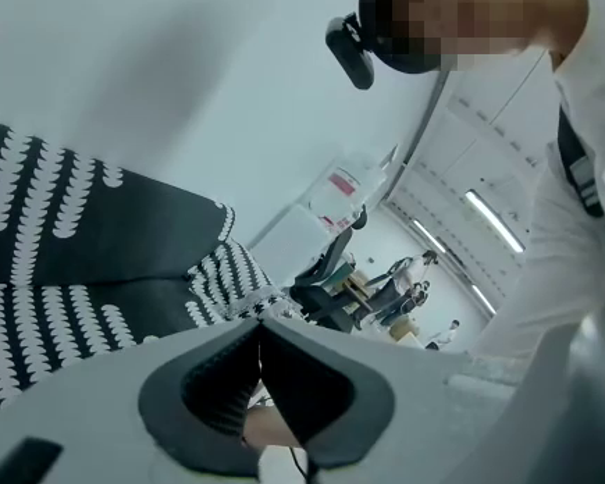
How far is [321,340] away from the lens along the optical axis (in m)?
0.091

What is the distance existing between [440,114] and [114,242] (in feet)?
10.409

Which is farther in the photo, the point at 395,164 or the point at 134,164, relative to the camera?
the point at 395,164

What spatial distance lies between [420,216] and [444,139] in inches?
139.13

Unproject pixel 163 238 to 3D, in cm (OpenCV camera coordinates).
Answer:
(-39.2, -0.2, 51.4)

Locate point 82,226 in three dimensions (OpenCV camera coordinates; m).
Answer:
(-0.433, -0.020, 0.279)

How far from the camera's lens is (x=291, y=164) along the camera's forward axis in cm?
93.2

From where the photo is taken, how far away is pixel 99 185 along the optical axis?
0.933 ft

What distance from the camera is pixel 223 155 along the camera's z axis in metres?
0.574

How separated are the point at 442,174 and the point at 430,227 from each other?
9.127 feet

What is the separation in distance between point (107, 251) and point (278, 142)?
66.6 cm

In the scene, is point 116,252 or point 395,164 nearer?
point 116,252

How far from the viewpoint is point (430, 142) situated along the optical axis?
306.9 cm

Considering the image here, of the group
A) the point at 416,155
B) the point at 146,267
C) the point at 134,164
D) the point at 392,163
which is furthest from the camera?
the point at 392,163

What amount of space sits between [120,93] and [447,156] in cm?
405.7

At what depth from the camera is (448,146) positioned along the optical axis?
2.817m

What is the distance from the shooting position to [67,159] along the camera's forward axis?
0.212 m

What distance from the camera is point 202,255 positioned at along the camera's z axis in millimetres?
716

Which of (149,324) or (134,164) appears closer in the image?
(134,164)

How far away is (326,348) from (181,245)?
648 millimetres

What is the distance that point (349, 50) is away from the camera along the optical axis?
15.7cm

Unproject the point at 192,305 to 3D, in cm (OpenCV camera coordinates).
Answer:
(-35.7, 22.1, 63.1)

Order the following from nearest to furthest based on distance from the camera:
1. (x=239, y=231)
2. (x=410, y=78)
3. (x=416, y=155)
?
(x=239, y=231), (x=410, y=78), (x=416, y=155)
